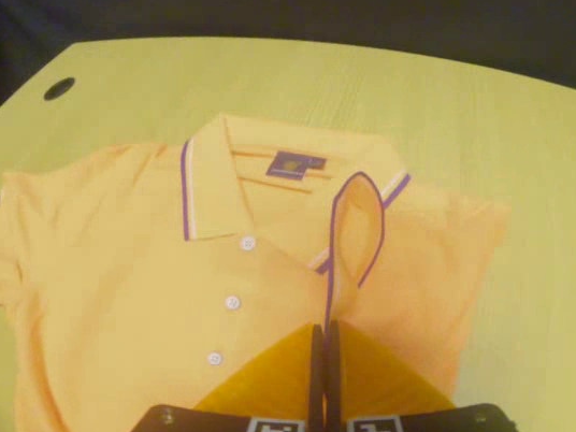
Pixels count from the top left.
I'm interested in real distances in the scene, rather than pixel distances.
(1) The point at <433, 30> and the point at <533, 102>: distance? Reply in plain English.
Solution: Straight-line distance, the point at <433, 30> to the point at <533, 102>: 148 mm.
(2) What depth does the camera see the point at <433, 30> at? Reply in plain English.
Solution: The point at <433, 30> appears at a camera distance of 311 mm.
(3) Work out how far the point at <533, 102> is from the camera's viewpoint. Reply in plain English.
Solution: The image puts the point at <533, 102> at a depth of 281 mm.
(4) Checking: how far is the point at <339, 191> from my camera right now? Reply in plain English.
Solution: By my estimate, the point at <339, 191> is 240 mm from the camera.
(5) I want to know how far the point at <345, 120> is from the camera. Reply in plain English.
Solution: From where the picture was taken, the point at <345, 120> is about 295 mm away.
(6) Which is at less depth: the point at <325, 207> or the point at <400, 27>? Reply in plain English.
Solution: Of the point at <400, 27> and the point at <325, 207>, the one nearer the lens is the point at <325, 207>.
